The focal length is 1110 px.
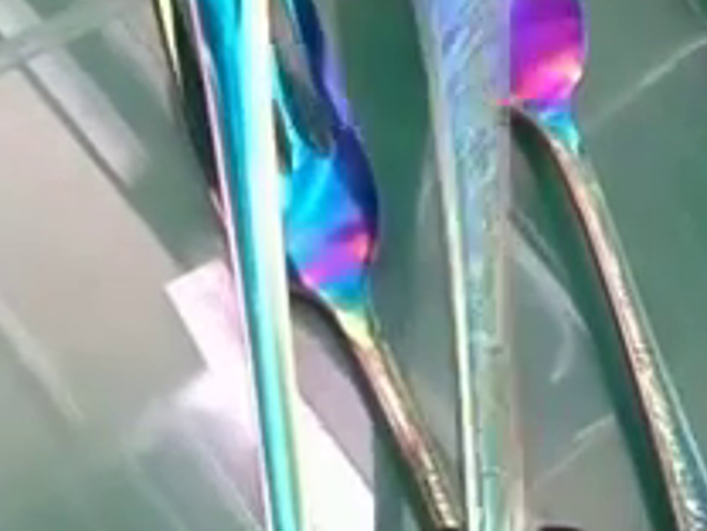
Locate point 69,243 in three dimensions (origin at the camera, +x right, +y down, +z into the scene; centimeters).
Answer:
(-4.3, -0.3, 17.2)

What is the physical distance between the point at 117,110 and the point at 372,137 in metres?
0.043

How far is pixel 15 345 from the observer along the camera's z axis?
166 mm

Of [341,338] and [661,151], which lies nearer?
[341,338]

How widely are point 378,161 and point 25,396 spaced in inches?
2.46

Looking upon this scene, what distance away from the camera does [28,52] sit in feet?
0.595

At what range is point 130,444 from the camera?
0.531 feet

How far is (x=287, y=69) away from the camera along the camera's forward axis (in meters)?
0.163

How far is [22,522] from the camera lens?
157 millimetres

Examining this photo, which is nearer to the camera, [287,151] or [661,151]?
[287,151]

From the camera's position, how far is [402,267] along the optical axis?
6.29 inches

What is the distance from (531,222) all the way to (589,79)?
32mm

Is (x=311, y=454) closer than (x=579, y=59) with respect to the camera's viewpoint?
Yes

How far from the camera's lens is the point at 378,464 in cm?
15.1

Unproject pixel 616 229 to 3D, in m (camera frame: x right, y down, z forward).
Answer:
(0.043, -0.005, 0.180)

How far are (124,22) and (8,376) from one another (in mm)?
61

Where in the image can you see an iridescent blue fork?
(457,79)

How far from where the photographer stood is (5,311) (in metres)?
0.167
